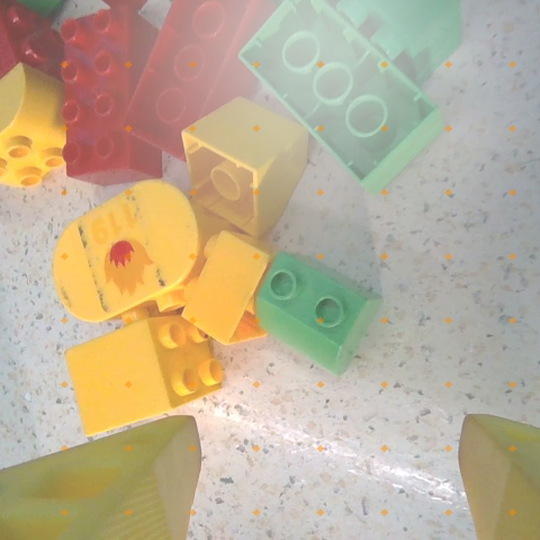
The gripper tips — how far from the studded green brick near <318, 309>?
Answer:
0.044 m
